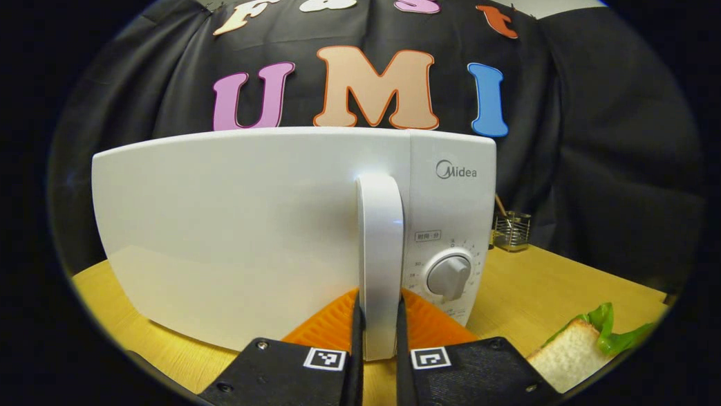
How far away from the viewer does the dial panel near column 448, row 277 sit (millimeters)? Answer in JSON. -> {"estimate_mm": 138}
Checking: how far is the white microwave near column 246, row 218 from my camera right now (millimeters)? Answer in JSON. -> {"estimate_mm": 124}
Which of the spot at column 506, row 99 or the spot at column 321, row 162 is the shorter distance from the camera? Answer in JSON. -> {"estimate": "spot at column 321, row 162"}
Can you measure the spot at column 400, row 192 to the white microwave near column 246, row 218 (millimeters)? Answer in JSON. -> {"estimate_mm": 96}
